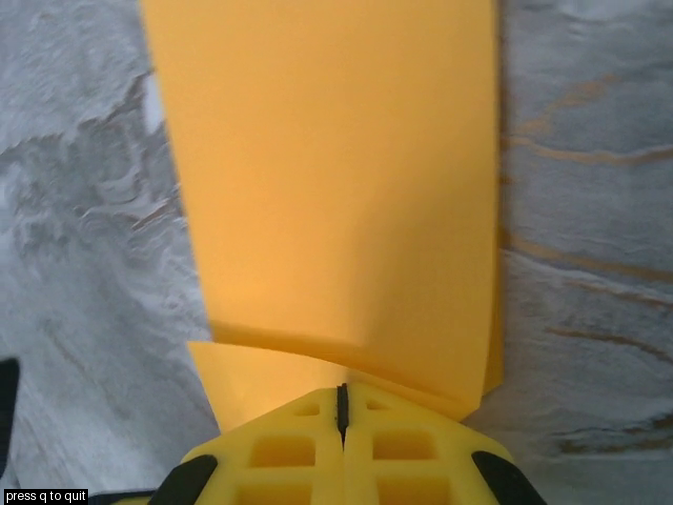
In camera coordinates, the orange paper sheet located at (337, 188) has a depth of 3.5 in.
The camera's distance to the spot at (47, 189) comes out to 8.5 in.
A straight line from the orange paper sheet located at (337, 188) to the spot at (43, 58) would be 7.0 in long.
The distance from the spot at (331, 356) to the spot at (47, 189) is 7.9 in.
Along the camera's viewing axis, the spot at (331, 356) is 4.0 in out.
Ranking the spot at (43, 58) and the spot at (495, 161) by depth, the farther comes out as the spot at (43, 58).
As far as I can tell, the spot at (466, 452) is 2.5 in from the camera.
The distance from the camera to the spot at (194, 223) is 5.2 in.
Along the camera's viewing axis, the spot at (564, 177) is 2.6 in out.
